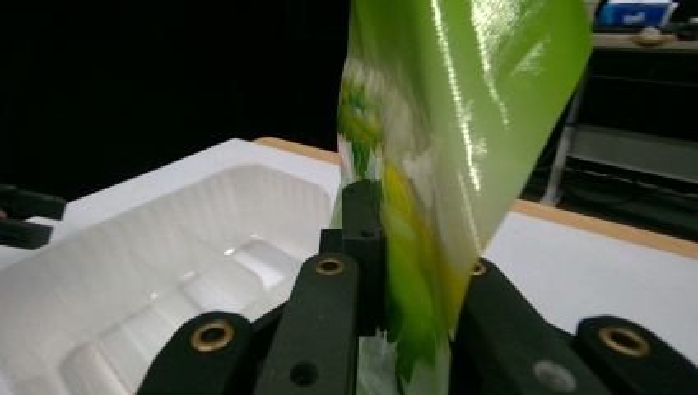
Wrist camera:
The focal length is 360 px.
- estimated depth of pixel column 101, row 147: 39.9 inches
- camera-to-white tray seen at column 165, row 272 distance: 13.5 inches
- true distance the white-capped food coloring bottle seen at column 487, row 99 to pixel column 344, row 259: Not in frame
